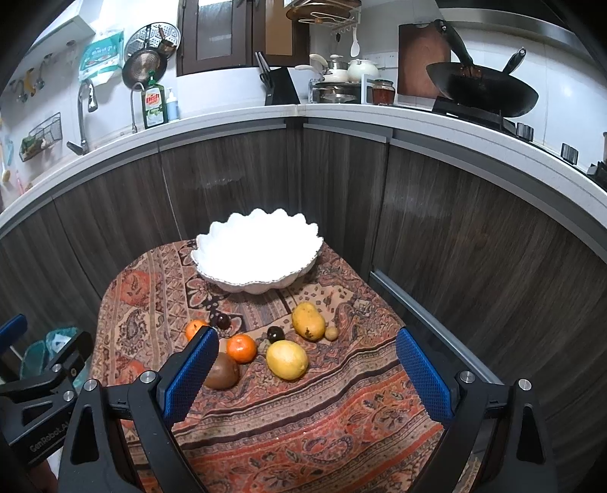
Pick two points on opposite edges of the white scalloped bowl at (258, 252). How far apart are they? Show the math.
Real size: about 27.1 cm
Edges: (196, 266), (317, 235)
Apparent size = sqrt((317 - 196)^2 + (266 - 235)^2) = 125 px
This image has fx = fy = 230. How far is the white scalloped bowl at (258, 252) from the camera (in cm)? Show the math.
Distance from the camera = focal length * real size / apparent size = 230 * 27.1 / 125 = 49.9 cm
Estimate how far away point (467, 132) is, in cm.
24.0
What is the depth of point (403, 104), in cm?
81.9
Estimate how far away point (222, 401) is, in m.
0.274
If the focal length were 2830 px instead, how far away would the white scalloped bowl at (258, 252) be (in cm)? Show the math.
Distance from the camera = focal length * real size / apparent size = 2830 * 27.1 / 125 = 613.5 cm
